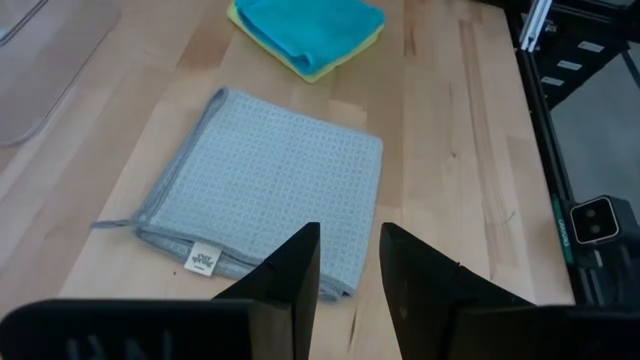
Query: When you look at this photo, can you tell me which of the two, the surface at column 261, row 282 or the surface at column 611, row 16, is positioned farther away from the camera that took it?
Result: The surface at column 611, row 16
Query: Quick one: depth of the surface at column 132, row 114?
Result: 34.1 cm
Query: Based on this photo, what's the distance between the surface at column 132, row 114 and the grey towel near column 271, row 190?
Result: 17.1 cm
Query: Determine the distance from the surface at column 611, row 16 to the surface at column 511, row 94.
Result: 32.7 cm
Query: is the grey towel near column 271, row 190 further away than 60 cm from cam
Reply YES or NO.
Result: NO
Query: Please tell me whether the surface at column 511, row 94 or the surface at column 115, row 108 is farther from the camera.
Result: The surface at column 511, row 94
